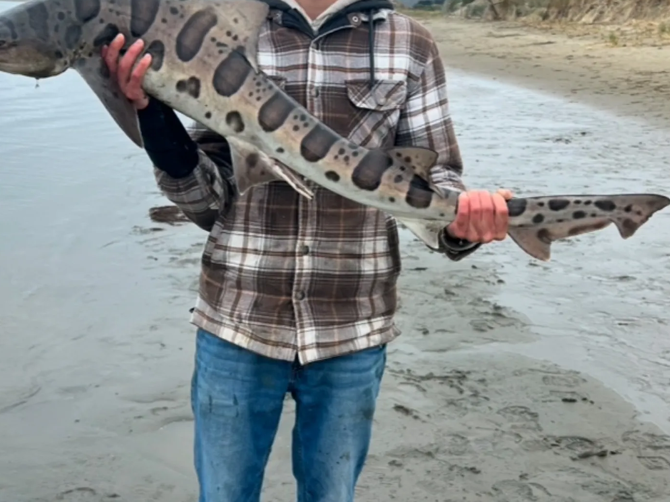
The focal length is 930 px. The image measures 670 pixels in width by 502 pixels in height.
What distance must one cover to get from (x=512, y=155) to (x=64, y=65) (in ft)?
33.6

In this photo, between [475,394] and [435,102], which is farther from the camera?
[475,394]

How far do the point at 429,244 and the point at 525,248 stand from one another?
0.33 m

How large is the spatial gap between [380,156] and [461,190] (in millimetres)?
332

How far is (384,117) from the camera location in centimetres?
329

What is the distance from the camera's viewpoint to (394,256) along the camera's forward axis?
3368mm

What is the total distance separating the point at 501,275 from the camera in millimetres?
7634

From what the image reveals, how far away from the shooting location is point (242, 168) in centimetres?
313

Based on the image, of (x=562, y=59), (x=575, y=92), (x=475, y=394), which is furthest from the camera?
(x=562, y=59)

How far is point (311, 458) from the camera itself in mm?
3334

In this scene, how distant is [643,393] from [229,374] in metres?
3.24

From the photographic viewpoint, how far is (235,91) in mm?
3115

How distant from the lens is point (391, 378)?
5767 mm

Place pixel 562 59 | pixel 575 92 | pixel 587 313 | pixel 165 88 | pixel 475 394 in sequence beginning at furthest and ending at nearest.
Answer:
pixel 562 59 → pixel 575 92 → pixel 587 313 → pixel 475 394 → pixel 165 88

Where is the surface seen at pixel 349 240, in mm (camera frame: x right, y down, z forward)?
(53, -36, 3254)

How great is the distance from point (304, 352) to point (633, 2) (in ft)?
103

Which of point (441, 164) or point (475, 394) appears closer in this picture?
point (441, 164)

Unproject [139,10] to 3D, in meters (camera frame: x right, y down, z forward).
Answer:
(-0.65, -0.80, 3.08)

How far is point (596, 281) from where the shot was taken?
739 cm

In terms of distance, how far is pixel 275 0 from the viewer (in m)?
3.20

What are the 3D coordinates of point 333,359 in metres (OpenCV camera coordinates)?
(-0.01, 0.38, 3.21)

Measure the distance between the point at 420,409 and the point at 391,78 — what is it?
263 cm

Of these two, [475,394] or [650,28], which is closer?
[475,394]
